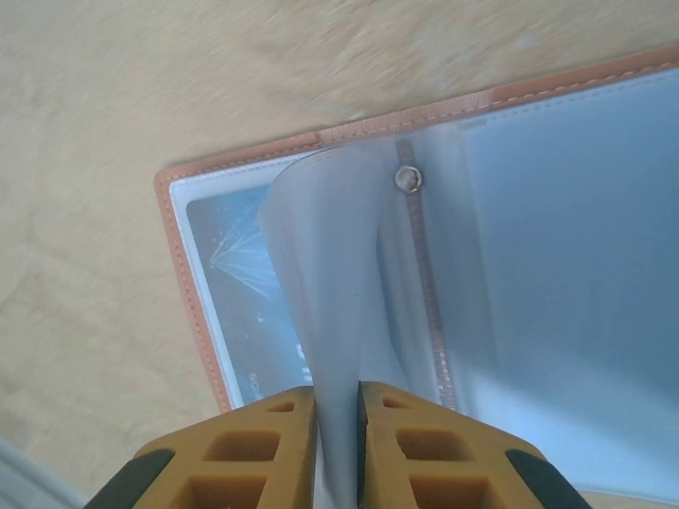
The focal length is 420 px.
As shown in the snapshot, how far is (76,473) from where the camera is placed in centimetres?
20.3

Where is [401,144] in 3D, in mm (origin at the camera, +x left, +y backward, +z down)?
(-16, -106, -27)

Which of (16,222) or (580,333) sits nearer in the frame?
(580,333)

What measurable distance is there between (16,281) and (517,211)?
19.9cm

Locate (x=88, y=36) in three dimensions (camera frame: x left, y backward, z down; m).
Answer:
(0.079, -0.131, -0.068)

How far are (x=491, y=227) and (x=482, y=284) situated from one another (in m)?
0.016

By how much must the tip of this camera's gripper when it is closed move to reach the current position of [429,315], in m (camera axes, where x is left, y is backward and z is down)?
(-0.025, -0.022, -0.016)

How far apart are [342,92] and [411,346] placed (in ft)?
0.237

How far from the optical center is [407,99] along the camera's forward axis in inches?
4.05

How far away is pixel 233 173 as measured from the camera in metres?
0.125

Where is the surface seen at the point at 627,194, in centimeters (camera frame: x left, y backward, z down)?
(-6.2, -8.9, -1.2)

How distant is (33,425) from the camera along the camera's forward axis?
0.673 ft

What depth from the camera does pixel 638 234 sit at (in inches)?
3.56

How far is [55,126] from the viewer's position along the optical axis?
146mm

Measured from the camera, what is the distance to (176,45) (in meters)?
0.121

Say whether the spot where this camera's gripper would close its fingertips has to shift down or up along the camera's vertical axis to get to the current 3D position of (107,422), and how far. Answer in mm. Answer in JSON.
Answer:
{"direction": "down", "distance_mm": 41}

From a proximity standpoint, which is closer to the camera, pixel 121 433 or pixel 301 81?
pixel 301 81

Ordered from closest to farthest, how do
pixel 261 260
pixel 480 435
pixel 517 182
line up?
pixel 480 435 → pixel 517 182 → pixel 261 260

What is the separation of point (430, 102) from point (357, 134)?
20mm

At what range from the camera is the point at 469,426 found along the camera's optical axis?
7.1 centimetres

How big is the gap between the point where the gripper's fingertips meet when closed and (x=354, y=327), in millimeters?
17

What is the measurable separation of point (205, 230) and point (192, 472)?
0.088 meters

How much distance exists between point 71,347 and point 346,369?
14.4 centimetres

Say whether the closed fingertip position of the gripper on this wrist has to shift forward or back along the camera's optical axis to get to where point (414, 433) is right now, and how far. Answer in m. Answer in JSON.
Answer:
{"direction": "back", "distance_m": 0.022}

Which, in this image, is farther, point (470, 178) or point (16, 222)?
point (16, 222)

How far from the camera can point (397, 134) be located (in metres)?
0.106

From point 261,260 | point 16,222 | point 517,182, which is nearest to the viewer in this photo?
point 517,182
